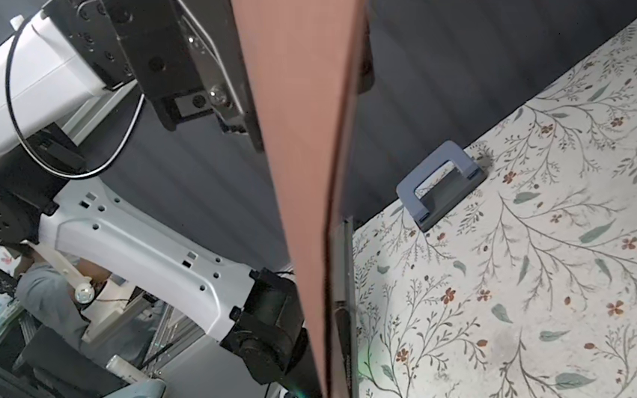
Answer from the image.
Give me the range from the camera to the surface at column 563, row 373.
0.372 meters
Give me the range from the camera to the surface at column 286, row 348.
0.513 meters
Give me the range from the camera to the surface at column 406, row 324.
0.547 meters
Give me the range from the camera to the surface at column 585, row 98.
0.587 meters
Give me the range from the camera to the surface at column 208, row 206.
0.852 meters
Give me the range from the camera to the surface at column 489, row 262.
0.516 meters
